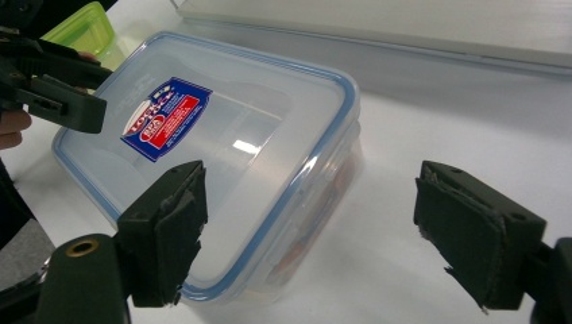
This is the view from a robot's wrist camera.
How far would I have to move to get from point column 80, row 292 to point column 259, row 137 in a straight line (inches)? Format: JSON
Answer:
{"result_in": 3.9}
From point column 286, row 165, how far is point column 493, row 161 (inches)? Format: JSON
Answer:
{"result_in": 4.8}
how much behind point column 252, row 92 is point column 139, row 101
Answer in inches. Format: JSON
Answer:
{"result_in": 1.3}
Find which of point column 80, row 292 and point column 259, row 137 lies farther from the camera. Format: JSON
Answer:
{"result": "point column 259, row 137"}
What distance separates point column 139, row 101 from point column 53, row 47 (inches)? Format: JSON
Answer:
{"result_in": 4.6}
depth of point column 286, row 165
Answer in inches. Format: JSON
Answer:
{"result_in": 5.1}
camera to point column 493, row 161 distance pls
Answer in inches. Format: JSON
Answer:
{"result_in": 6.5}
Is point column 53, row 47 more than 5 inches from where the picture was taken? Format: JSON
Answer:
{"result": true}
